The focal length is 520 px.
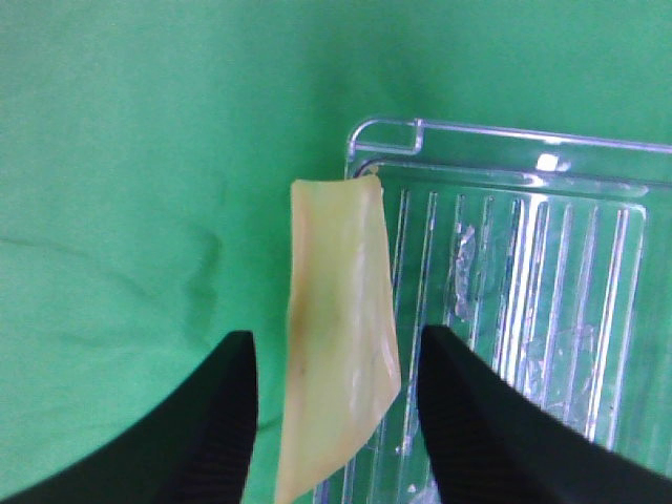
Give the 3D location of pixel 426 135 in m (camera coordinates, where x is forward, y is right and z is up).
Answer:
(0.200, 0.036, 0.036)

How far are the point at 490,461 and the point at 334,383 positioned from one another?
0.215 ft

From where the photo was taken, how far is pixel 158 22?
18.8 cm

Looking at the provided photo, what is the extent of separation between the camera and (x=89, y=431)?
20.2 cm

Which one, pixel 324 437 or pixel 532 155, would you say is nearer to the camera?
pixel 324 437

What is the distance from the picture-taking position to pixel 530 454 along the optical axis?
0.071 metres

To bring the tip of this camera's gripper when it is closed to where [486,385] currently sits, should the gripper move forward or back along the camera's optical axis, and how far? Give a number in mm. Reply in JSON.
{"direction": "back", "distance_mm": 30}

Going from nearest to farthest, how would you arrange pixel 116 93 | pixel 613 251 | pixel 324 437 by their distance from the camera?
pixel 324 437 < pixel 116 93 < pixel 613 251

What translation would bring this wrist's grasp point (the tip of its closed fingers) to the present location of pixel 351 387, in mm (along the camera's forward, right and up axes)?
(30, 5, -14)

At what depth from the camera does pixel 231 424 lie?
11.1 cm

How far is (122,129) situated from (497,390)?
160mm

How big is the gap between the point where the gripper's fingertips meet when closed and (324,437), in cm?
3.7

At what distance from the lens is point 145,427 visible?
0.079 m

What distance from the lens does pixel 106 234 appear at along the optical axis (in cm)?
19.4

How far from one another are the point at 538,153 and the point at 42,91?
186 mm

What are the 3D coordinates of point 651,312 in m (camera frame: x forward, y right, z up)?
(0.215, 0.130, -0.034)

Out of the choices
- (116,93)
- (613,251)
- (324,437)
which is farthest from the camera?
(613,251)

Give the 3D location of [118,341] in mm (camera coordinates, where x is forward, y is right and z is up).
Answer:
(199, -82, -43)

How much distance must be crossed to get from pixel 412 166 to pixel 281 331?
82 mm

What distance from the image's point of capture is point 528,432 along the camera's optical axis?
76 mm

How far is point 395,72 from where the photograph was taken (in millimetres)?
196

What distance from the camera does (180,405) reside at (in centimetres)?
8.5

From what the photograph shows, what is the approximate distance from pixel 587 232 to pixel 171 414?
0.181m

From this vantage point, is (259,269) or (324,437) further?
(259,269)

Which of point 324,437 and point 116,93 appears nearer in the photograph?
point 324,437

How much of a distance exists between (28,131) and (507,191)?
18.0 centimetres

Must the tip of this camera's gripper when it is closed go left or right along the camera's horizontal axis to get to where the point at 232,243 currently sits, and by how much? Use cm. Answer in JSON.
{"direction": "left", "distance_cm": 3.9}
